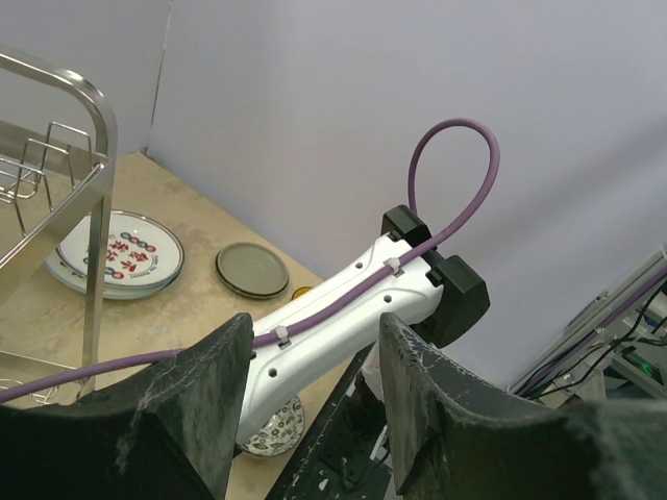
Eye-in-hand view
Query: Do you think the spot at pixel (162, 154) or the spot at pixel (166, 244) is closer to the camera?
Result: the spot at pixel (166, 244)
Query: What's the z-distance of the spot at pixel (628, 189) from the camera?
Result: about 617 millimeters
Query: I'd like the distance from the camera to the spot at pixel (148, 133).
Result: about 1001 millimeters
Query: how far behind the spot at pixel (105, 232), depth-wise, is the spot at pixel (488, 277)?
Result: about 396 millimeters
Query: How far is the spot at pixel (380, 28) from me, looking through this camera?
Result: about 689 millimeters
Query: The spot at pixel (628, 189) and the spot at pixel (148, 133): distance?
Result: about 1017 millimeters
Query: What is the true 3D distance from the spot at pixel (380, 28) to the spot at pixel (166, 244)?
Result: about 540 millimeters
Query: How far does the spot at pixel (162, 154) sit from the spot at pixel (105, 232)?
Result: about 717 millimeters
